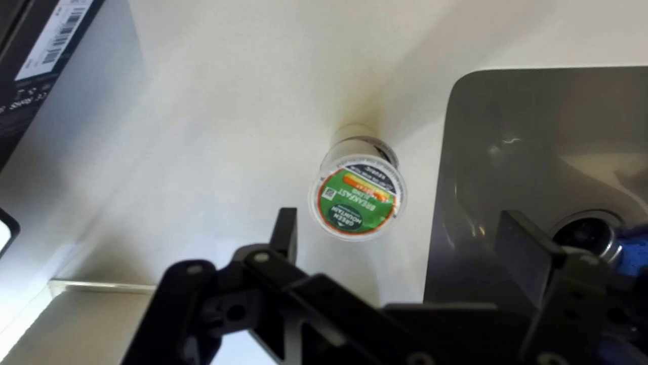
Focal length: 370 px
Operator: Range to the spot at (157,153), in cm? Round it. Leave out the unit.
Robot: 28
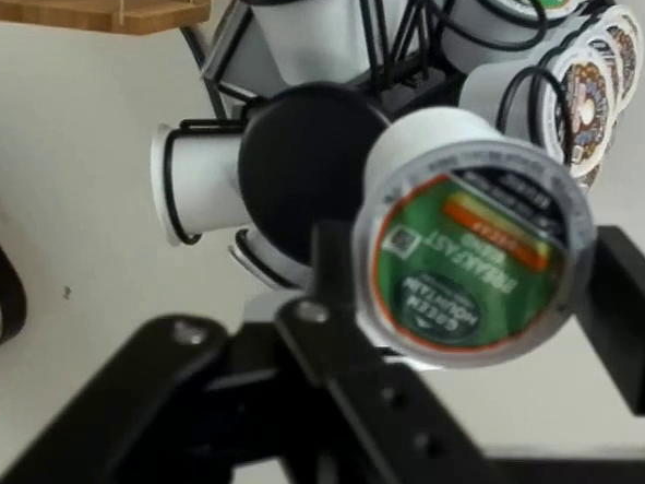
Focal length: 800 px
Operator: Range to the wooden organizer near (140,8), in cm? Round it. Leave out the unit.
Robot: 33
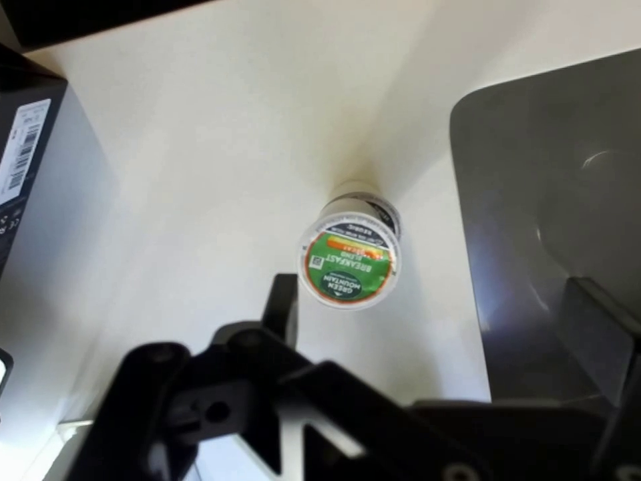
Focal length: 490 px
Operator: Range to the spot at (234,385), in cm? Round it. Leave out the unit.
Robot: 11
